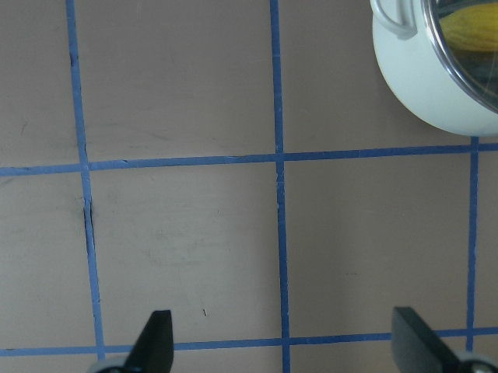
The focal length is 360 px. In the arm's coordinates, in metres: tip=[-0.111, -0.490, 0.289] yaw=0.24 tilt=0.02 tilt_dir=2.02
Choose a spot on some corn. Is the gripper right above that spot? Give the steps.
Corn: at (471, 27)
Where the gripper would land: (262, 213)
Offset right in the image ~ 0.199 m
Offset up in the image ~ 0.192 m
Image right, in the arm's axes = (cos(yaw), sin(yaw)) = (cos(0.24), sin(0.24)) = (0.971, 0.238)
Image up, in the arm's axes = (-sin(yaw), cos(yaw)) = (-0.238, 0.971)
Move = offset right * image right + offset up * image up = 0.199 * (0.971, 0.238) + 0.192 * (-0.238, 0.971) = (0.148, 0.234) m
Goal = tip + move = (-0.111, -0.490) + (0.148, 0.234) = (0.037, -0.256) m
Distance to move = sqrt(0.148**2 + 0.234**2) = 0.277 m
Lined up (within 0.02 m)? 0.277 >= 0.02, so no
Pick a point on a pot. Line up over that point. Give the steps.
Pot: at (443, 78)
Where the gripper would land: (262, 213)
Offset right in the image ~ 0.157 m
Offset up in the image ~ 0.138 m
Image right, in the arm's axes = (cos(yaw), sin(yaw)) = (cos(0.24), sin(0.24)) = (0.971, 0.238)
Image up, in the arm's axes = (-sin(yaw), cos(yaw)) = (-0.238, 0.971)
Move = offset right * image right + offset up * image up = 0.157 * (0.971, 0.238) + 0.138 * (-0.238, 0.971) = (0.120, 0.171) m
Goal = tip + move = (-0.111, -0.490) + (0.120, 0.171) = (0.009, -0.319) m
Distance to move = sqrt(0.120**2 + 0.171**2) = 0.209 m
Lined up before the move (within 0.02 m)? 0.209 >= 0.02, so no
